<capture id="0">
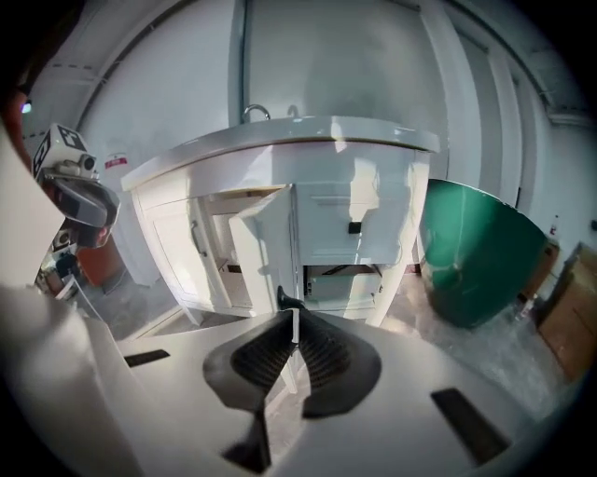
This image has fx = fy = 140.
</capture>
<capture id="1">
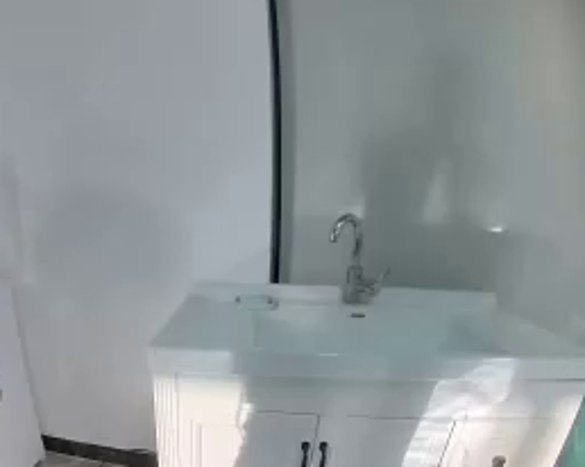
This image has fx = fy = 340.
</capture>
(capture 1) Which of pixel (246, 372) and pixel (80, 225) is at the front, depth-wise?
Pixel (246, 372)
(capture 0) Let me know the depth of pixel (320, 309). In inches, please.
Around 19.4 in
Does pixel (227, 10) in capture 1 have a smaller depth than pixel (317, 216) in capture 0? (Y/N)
N
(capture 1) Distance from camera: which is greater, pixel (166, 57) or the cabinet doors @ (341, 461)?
Pixel (166, 57)
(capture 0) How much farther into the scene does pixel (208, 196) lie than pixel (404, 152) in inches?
Around 3.6 in
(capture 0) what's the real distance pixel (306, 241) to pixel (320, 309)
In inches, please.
Around 11.8 in
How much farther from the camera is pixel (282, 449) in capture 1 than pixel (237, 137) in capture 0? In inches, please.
14.0 in
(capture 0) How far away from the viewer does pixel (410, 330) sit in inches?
Around 18.8 in
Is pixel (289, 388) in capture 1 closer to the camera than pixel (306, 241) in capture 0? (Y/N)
N
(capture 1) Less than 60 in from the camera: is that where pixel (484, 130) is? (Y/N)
Y
